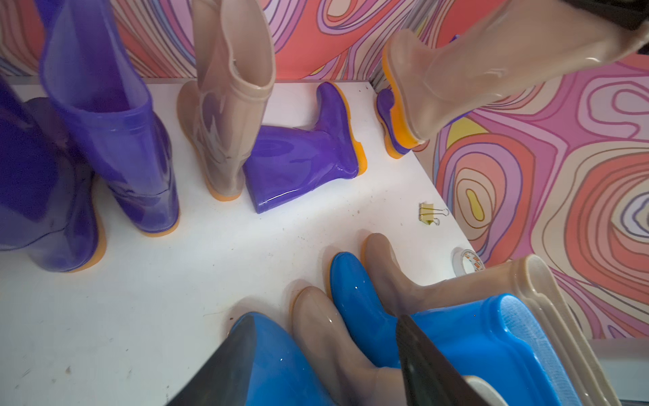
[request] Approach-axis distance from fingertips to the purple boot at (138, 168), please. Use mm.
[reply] ~111mm
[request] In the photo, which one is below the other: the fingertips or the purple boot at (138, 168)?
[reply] the fingertips
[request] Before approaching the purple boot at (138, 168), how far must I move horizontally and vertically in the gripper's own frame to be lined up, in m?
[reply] left by 0.150m; up by 0.027m
